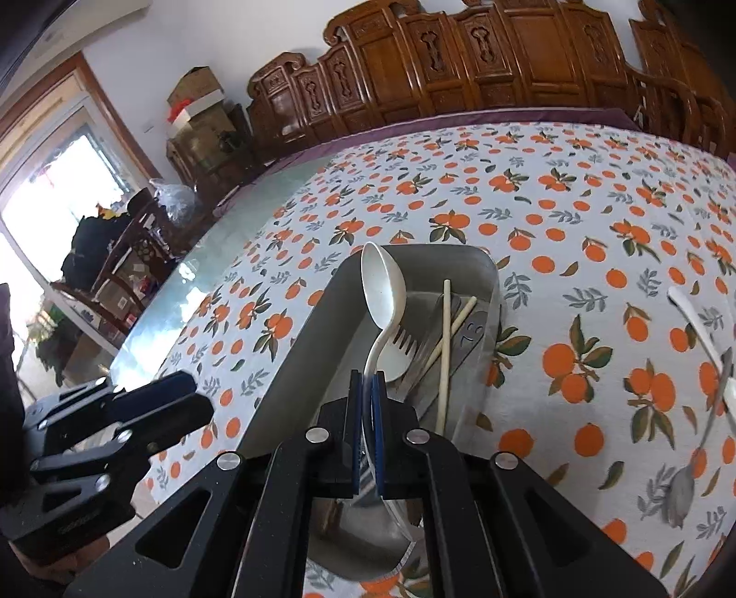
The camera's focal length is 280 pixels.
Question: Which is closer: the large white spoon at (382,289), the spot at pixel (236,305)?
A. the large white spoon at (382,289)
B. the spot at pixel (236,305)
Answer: A.

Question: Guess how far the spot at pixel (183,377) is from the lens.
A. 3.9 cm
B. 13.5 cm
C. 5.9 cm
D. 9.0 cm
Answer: B.

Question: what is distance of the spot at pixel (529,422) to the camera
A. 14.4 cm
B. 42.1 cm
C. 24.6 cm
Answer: A.

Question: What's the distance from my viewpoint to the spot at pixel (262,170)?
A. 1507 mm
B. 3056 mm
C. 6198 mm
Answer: A.

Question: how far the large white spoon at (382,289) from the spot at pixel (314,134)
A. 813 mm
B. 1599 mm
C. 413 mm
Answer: B.

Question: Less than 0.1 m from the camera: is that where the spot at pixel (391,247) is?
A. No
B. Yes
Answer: A.

